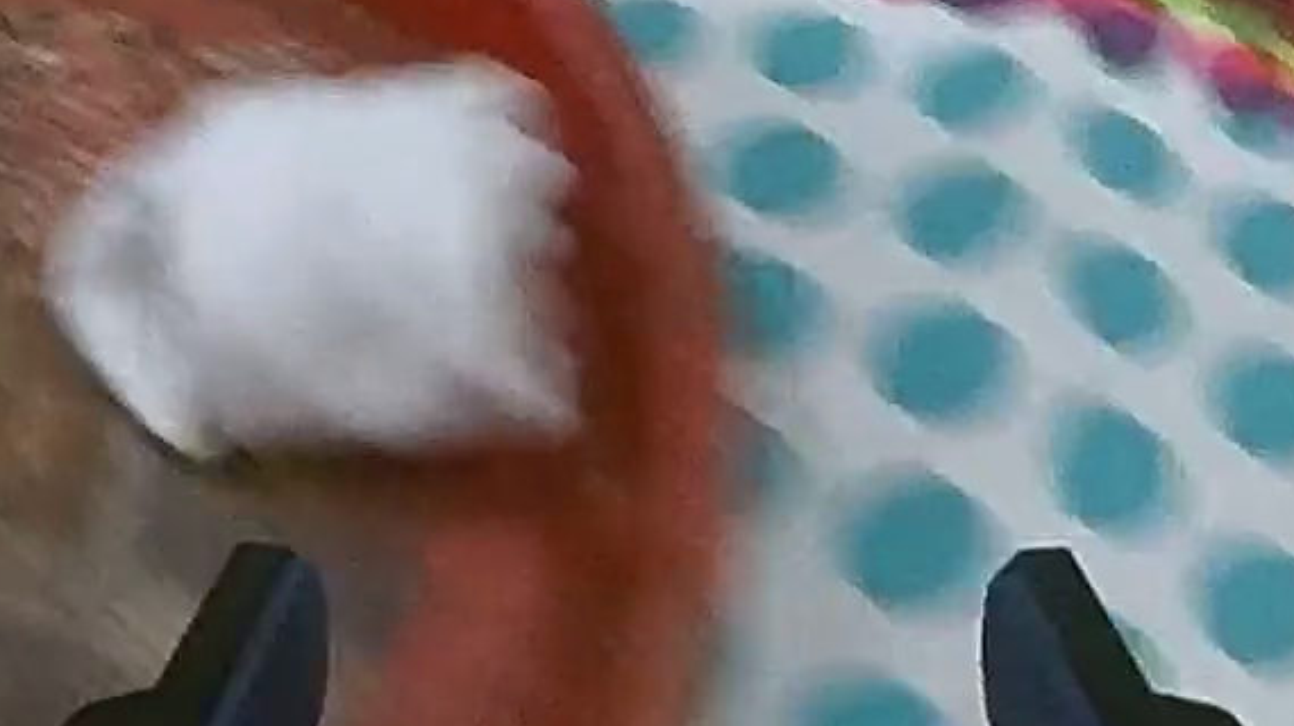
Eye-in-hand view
Q1. Robot gripper fingers open to 4cm: is the white terry towel at pixel (x=300, y=259) narrow enough to fit between them?
A1. No

Q2. With the gripper camera fixed, should the white terry towel at pixel (x=300, y=259) be shifted right or left to centre it horizontally?
A2. right

